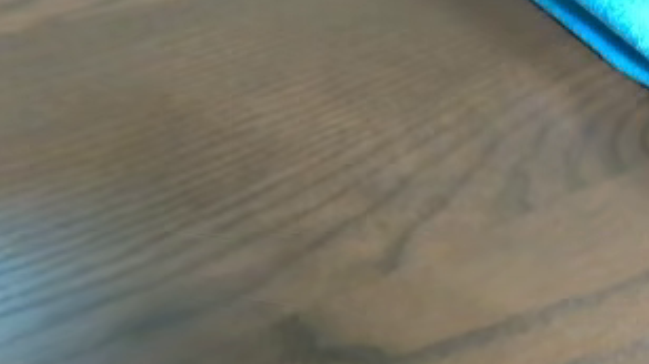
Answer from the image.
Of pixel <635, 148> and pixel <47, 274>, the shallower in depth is pixel <47, 274>.
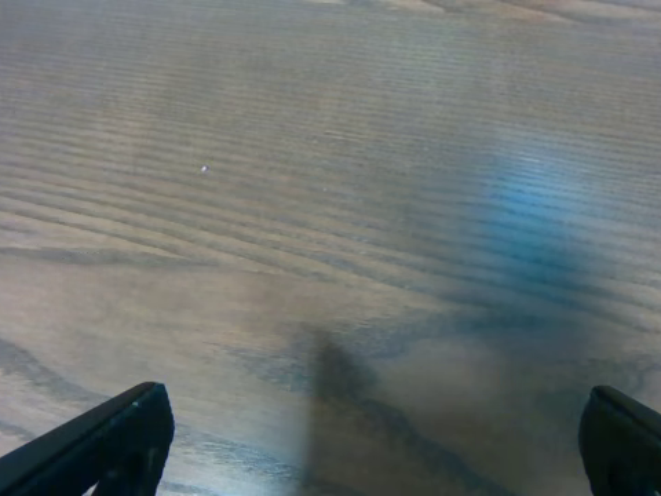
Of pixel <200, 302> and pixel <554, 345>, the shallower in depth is pixel <554, 345>.
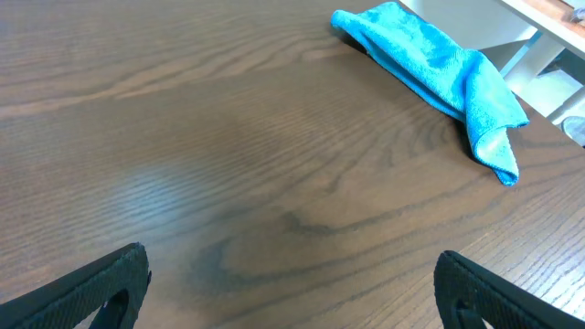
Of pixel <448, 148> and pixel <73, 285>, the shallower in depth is pixel <73, 285>.
